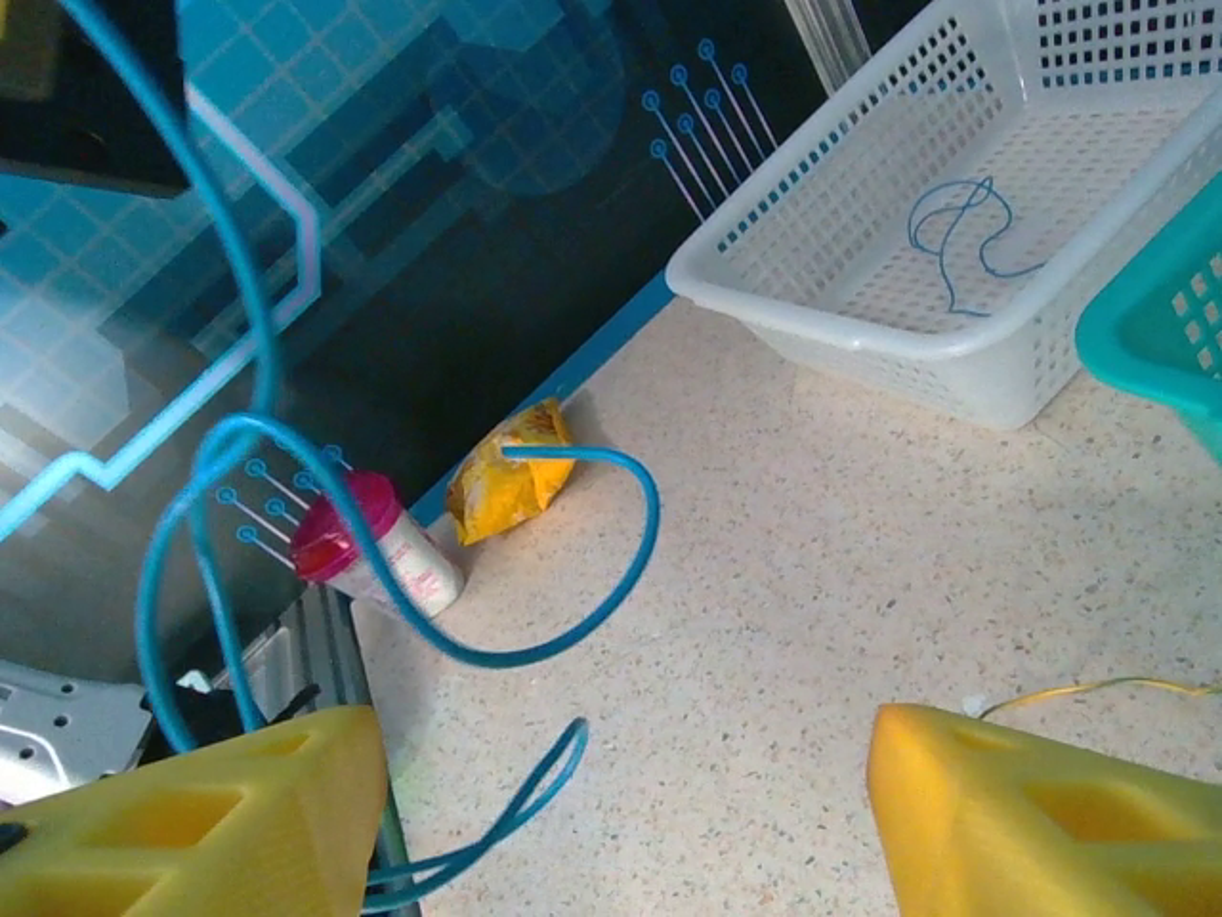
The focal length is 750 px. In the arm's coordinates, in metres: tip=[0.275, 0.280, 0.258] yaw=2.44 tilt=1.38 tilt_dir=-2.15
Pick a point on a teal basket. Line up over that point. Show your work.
Teal basket: pixel (1152, 329)
Spot straight below the gripper: below the image
Error right in the image ≈ 0.139 m
Error up in the image ≈ 0.192 m
Image right, in the arm's axes = (cos(yaw), sin(yaw)) = (cos(2.44), sin(2.44)) = (-0.764, 0.645)
Image up, in the arm's axes = (-sin(yaw), cos(yaw)) = (-0.645, -0.764)
Move = error right × image right + error up × image up = 0.139 × (-0.764, 0.645) + 0.192 × (-0.645, -0.764) = (-0.230, -0.057) m
New position = tip + move = (0.275, 0.280) + (-0.230, -0.057) = (0.045, 0.223) m
Length of the move = √((-0.230)² + (-0.057)²) = 0.237 m
Lined up before the move (within 0.02 m)? 0.237 ≥ 0.02, so no
